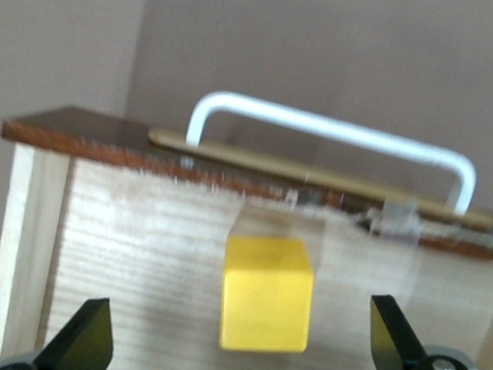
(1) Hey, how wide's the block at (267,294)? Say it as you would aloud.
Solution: five centimetres
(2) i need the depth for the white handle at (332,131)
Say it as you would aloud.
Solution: twenty-four centimetres
